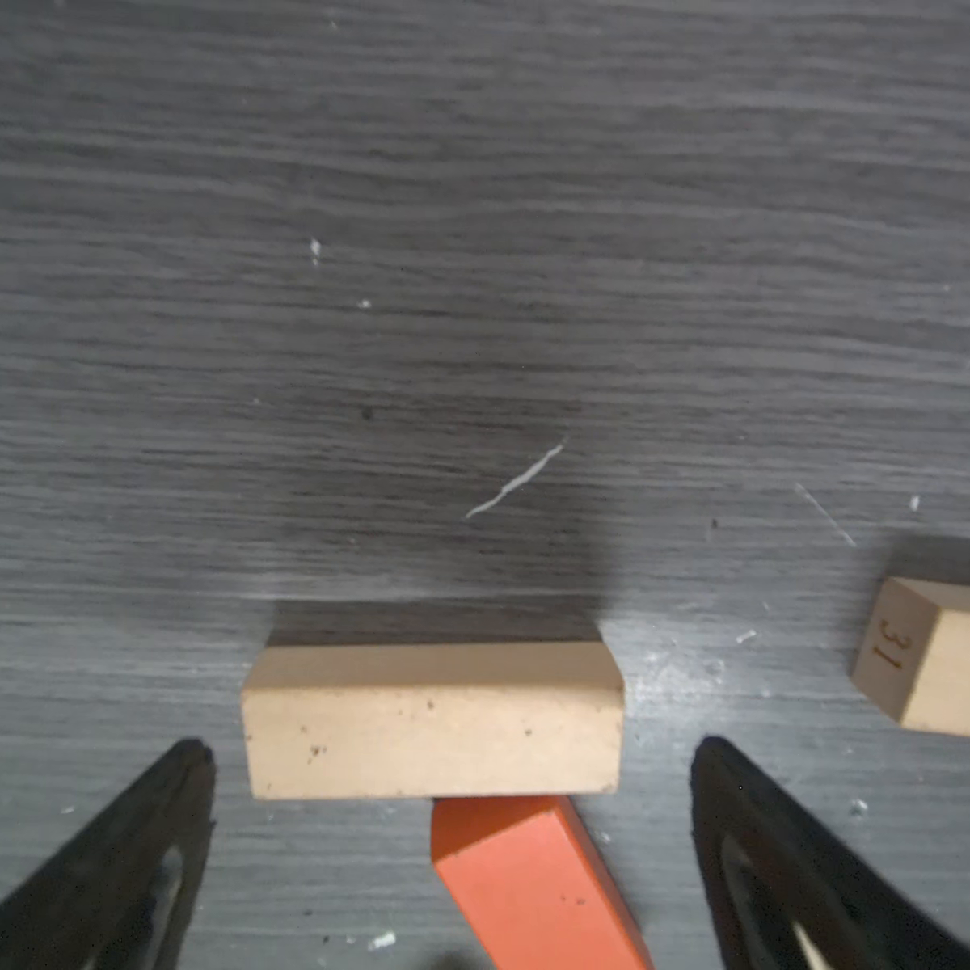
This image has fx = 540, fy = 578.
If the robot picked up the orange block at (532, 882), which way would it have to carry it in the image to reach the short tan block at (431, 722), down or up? Up.
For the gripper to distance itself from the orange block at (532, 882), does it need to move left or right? Left.
